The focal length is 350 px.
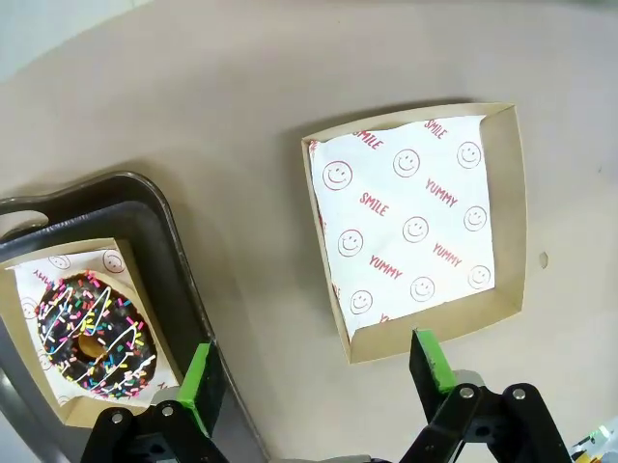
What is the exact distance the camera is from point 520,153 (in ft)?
0.60

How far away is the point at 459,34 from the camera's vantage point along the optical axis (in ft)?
0.62

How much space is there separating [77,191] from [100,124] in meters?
0.05

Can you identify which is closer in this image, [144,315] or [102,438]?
[102,438]

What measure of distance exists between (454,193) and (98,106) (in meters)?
0.24

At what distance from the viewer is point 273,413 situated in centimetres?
26.0

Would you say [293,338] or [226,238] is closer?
[226,238]

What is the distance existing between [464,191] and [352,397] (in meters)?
0.18

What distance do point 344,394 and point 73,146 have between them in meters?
0.27

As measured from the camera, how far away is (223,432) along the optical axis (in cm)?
26.1

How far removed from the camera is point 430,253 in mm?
227

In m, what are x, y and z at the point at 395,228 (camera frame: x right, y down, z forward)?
(0.055, -0.005, 0.219)

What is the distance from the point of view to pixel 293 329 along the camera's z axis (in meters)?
0.24

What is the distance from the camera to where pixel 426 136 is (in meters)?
0.20

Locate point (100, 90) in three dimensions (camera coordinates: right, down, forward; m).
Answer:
(-0.134, -0.095, 0.184)

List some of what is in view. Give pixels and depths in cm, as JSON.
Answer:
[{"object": "sprinkled chocolate donut", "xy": [94, 335], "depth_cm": 18.3}, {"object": "empty paper-lined box", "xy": [416, 226], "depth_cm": 22.0}]

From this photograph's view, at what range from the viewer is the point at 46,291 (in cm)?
17.9
